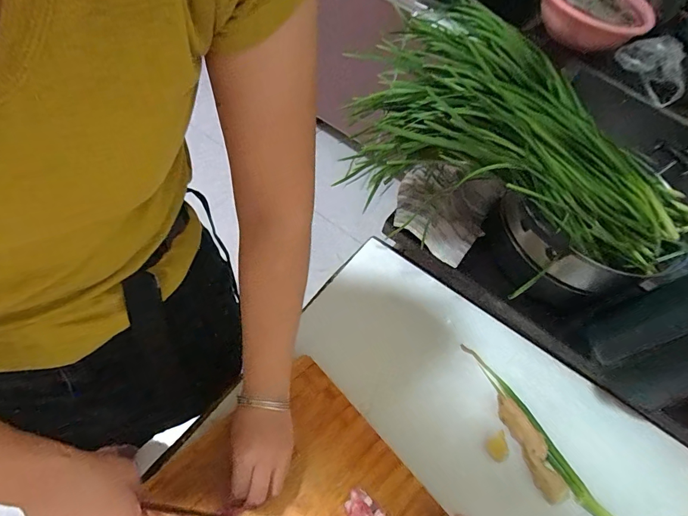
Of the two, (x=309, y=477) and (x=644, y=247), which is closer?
(x=309, y=477)

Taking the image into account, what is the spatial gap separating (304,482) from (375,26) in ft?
4.610

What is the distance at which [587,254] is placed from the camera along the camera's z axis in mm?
500

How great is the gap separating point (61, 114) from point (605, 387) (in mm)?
719

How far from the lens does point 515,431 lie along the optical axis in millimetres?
531

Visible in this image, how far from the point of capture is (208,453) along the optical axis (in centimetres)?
44.4

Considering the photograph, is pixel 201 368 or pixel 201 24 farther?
pixel 201 368

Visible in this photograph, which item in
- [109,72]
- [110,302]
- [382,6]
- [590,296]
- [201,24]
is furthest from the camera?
[382,6]

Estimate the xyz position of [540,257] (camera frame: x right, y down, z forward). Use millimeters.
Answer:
(277, 0, 547)

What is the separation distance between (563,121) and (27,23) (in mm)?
536

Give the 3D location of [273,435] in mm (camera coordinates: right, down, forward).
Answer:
(-77, 197, 424)

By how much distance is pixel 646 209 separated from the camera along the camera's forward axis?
1.712ft

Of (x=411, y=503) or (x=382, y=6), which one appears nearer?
(x=411, y=503)

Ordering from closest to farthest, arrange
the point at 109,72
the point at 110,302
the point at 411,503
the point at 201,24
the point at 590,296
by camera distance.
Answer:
the point at 109,72 < the point at 201,24 < the point at 110,302 < the point at 411,503 < the point at 590,296

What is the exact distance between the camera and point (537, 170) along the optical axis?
1.541ft

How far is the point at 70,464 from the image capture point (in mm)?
321

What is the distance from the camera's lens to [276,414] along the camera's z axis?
1.434ft

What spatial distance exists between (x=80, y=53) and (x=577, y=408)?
2.257ft

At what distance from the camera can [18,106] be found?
0.188 m

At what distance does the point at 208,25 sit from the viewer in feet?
0.765

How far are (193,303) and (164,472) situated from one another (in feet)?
0.659

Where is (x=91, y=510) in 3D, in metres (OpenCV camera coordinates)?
(-0.212, 0.212, 0.322)

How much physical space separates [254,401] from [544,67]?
1.877 ft
